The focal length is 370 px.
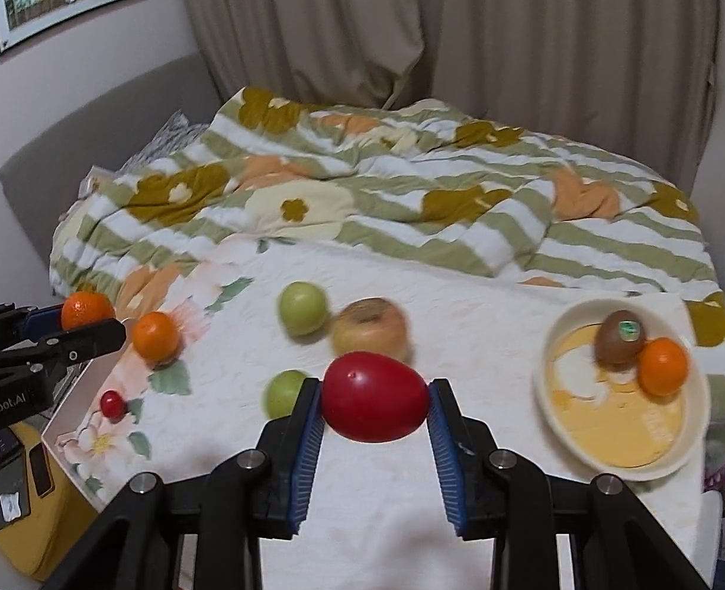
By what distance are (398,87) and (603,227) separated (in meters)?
0.91

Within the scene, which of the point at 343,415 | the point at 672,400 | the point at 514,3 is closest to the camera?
the point at 343,415

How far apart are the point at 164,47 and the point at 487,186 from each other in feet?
4.96

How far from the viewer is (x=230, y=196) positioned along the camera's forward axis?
37.20 inches

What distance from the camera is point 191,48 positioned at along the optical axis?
1307 mm

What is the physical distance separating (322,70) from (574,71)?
976mm

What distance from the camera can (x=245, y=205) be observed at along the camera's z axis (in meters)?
0.88

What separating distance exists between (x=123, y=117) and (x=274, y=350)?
1.33 meters

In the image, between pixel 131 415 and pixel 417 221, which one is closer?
pixel 131 415

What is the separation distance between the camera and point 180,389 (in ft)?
1.14

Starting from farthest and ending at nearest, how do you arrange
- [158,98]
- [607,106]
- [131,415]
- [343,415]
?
1. [158,98]
2. [607,106]
3. [131,415]
4. [343,415]

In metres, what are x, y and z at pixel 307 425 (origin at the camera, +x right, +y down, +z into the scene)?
(-0.015, 0.034, 0.091)

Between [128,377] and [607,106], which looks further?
[607,106]

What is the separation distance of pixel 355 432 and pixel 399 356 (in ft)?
0.68

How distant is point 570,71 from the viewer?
965mm

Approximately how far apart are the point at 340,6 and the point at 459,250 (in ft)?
3.71

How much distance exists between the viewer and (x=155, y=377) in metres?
0.36

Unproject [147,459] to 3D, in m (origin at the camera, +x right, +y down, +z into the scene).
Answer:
(-0.218, 0.164, 0.292)

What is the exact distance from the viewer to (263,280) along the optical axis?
0.45 meters

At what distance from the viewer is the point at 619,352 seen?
277 mm

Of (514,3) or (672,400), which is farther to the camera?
(514,3)

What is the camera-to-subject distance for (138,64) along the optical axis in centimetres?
107.9

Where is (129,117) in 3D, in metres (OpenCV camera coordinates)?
(-0.927, -0.701, 1.091)
